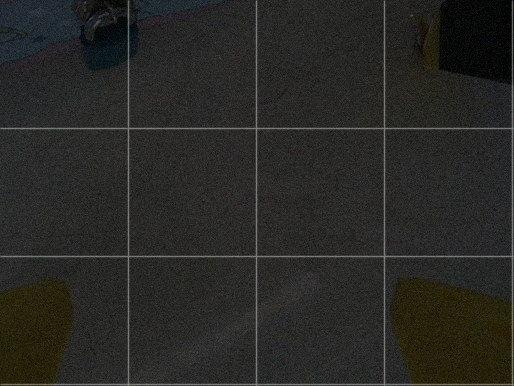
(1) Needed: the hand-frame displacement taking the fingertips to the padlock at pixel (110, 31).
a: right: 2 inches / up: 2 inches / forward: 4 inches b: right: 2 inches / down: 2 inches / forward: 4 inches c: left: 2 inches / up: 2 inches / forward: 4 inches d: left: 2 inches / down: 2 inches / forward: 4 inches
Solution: c: left: 2 inches / up: 2 inches / forward: 4 inches
